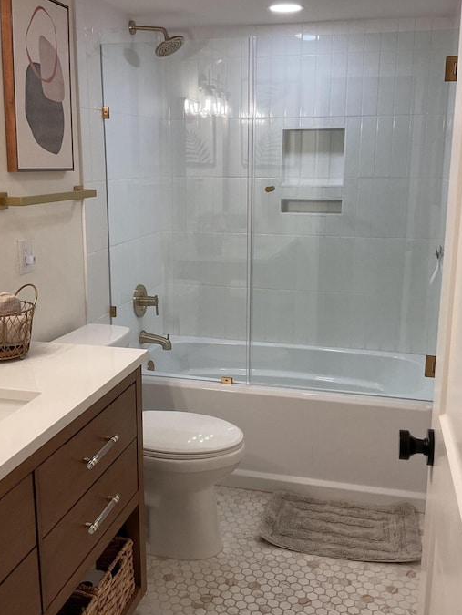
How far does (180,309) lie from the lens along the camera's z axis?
11.6ft

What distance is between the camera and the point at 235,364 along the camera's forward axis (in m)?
3.28

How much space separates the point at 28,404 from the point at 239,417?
151 centimetres

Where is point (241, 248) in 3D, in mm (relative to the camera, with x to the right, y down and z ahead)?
(60, -328, 3358)

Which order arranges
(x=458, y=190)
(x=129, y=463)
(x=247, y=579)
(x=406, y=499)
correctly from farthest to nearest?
(x=406, y=499), (x=247, y=579), (x=129, y=463), (x=458, y=190)

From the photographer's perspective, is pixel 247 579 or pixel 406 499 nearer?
pixel 247 579

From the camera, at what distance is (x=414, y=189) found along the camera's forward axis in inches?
127

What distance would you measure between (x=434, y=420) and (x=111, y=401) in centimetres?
92

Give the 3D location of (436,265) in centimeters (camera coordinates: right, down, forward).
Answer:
(106, -22, 316)

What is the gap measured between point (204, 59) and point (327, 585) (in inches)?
100

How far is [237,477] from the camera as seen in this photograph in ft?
9.60

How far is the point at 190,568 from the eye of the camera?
2.38 meters

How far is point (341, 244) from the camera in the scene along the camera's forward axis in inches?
132

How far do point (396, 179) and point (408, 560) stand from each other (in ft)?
6.15

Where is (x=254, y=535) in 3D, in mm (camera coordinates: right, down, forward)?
(98, 943, 2567)

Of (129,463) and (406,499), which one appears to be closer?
(129,463)

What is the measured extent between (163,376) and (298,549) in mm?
1064

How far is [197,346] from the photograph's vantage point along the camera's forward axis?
345 centimetres

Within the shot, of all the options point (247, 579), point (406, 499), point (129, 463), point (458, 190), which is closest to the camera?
point (458, 190)

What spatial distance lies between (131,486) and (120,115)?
6.27 ft

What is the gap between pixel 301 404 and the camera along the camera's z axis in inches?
111

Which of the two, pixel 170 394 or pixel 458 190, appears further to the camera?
pixel 170 394

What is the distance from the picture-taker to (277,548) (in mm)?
2483
